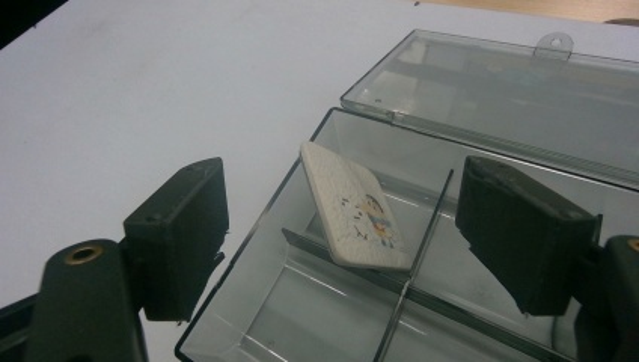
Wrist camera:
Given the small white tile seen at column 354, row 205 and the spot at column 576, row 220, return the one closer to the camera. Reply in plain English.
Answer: Comparing the small white tile seen at column 354, row 205 with the spot at column 576, row 220, the nearer to the camera is the spot at column 576, row 220.
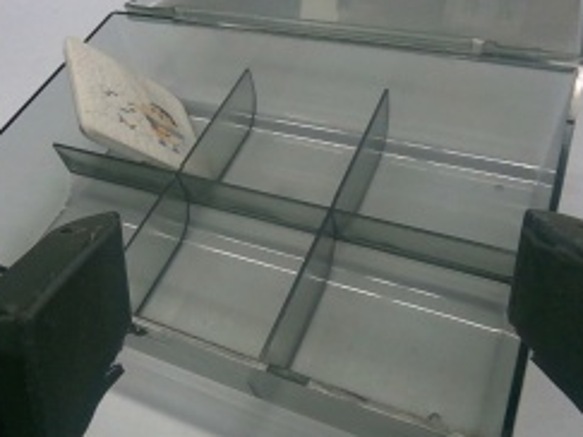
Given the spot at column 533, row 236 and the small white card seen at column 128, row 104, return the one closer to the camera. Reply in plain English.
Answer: Comparing the spot at column 533, row 236 with the small white card seen at column 128, row 104, the nearer to the camera is the spot at column 533, row 236.
